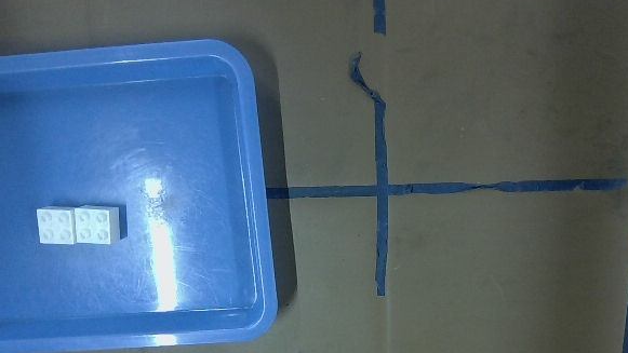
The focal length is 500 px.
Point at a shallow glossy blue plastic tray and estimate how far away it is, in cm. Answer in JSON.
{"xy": [145, 131], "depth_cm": 45.1}
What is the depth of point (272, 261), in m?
0.475
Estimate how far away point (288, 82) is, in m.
0.438
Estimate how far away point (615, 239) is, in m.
0.461
